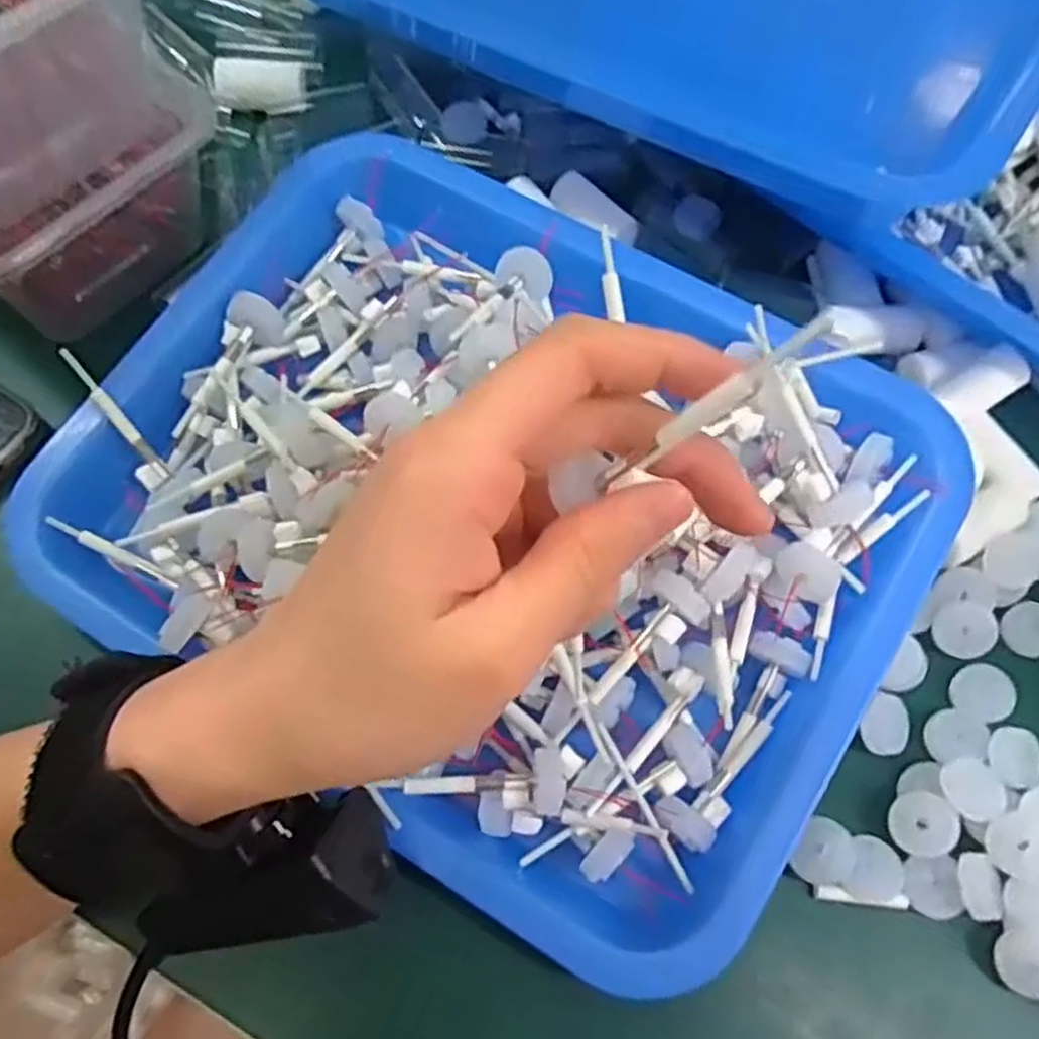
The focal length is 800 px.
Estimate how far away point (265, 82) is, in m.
0.376
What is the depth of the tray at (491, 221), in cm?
28.3
